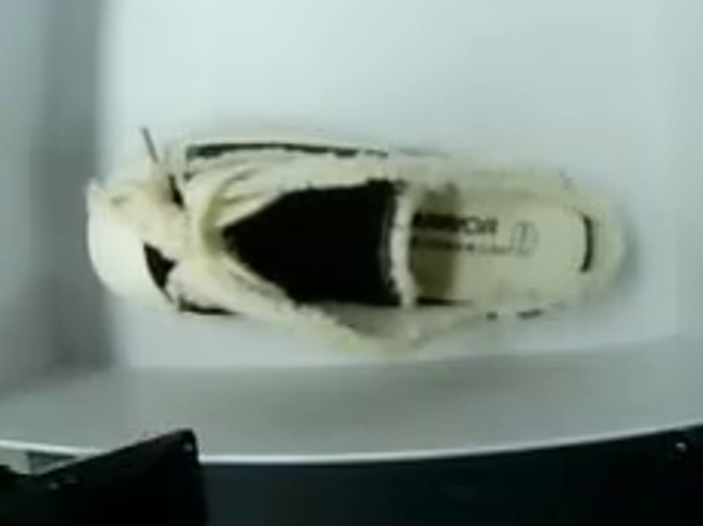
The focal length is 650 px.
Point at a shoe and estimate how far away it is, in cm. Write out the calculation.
Pixel: (362, 249)
Endpoints: (344, 347), (360, 152)
Apparent span = √((360 - 344)² + (347 - 152)²) = 196 px
Real span ≈ 8.3 cm
Depth = focal length · real span / apparent span = 650 · 8.3 / 196 = 27.5 cm
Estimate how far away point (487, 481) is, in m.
0.344
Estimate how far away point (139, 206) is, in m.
0.265
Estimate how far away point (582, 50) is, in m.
0.339
